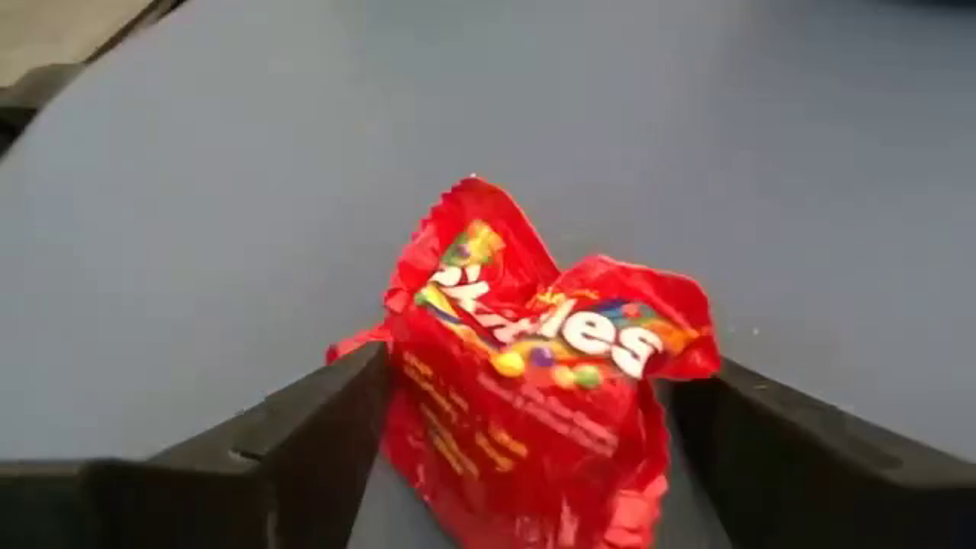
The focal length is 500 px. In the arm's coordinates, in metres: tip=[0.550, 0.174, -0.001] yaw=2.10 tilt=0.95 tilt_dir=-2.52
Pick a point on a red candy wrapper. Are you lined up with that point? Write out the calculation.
Red candy wrapper: pixel (529, 345)
Going straight down, the gripper lands at: (538, 360)
Offset right in the image ≈ 0.000 m
Offset up in the image ≈ -0.007 m, ignoring height (the point only appears above the landing spot because of the viewpoint)
Image right, in the arm's axes = (cos(yaw), sin(yaw)) = (cos(2.10), sin(2.10)) = (-0.505, 0.863)
Image up, in the arm's axes = (-sin(yaw), cos(yaw)) = (-0.863, -0.505)
Move = offset right * image right + offset up * image up = 0.000 * (-0.505, 0.863) + (-0.007) * (-0.863, -0.505) = (0.006, 0.004) m
Goal = tip + move = (0.550, 0.174) + (0.006, 0.004) = (0.556, 0.178) m
Length of the move = sqrt(0.006^2 + 0.004^2) = 0.007 m
Lined up (within 0.02 m)? 0.007 < 0.02, so yes
